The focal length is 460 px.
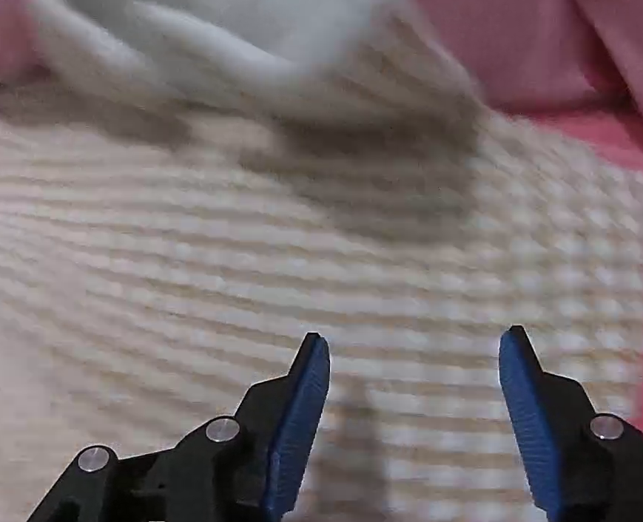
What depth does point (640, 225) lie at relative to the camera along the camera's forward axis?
6.01 inches

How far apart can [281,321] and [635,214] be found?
0.492 feet

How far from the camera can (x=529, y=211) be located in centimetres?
16.9

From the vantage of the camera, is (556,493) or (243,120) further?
(243,120)

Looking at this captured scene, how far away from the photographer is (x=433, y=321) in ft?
0.516

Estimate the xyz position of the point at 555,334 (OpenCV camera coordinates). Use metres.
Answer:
(0.081, 0.027, 0.145)

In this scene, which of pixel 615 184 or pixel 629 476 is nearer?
pixel 629 476

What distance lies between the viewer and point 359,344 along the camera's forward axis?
15.9 centimetres

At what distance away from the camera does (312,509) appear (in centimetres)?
13.2

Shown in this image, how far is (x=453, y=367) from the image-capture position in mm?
148

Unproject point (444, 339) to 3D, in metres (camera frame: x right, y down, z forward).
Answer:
(0.042, 0.028, 0.153)

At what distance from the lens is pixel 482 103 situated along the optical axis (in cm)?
18.5

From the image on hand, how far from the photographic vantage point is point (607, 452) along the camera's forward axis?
62 millimetres

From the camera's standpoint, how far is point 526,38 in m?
0.149

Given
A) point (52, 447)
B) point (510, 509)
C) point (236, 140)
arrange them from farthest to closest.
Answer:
point (236, 140) → point (52, 447) → point (510, 509)

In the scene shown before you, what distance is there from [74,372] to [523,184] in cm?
20.4

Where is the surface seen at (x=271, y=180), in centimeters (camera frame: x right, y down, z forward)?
(-2.3, -3.6, 20.3)

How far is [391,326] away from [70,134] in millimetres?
232

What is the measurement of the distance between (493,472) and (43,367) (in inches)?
7.13

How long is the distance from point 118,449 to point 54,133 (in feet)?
0.679

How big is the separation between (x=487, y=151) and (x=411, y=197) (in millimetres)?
42

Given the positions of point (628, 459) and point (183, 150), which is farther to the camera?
point (183, 150)

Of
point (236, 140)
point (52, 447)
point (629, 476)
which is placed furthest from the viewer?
point (236, 140)
